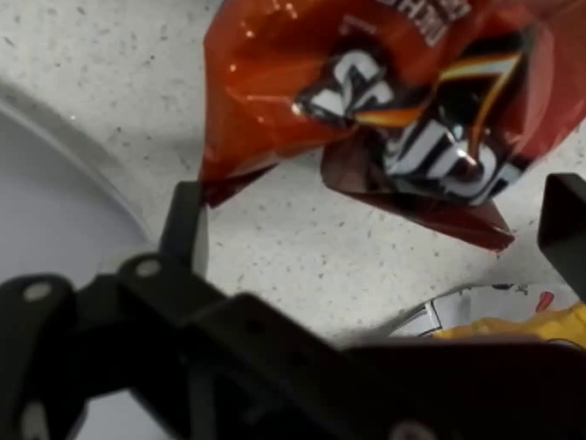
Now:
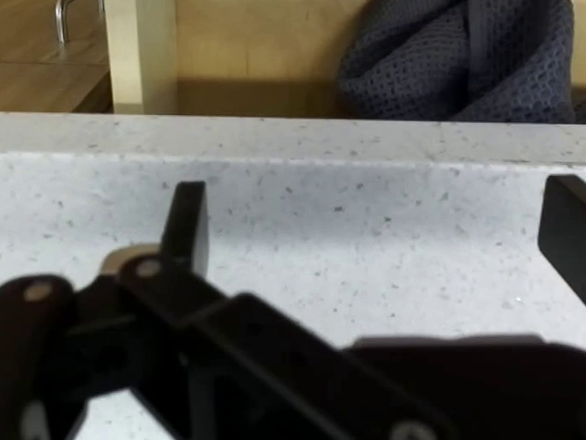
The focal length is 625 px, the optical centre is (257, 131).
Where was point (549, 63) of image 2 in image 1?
out of view
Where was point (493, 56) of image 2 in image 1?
out of view
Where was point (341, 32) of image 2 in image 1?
out of view
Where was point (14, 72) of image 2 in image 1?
out of view
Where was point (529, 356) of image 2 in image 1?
on the gripper
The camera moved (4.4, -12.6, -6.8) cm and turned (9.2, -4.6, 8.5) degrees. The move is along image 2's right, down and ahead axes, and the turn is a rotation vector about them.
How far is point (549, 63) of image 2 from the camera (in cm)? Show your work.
Match in image 1: out of view, so can't triangulate
Depth ~ 27.0 cm
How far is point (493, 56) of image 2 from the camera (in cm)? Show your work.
Match in image 1: out of view, so can't triangulate
Depth ~ 30.4 cm
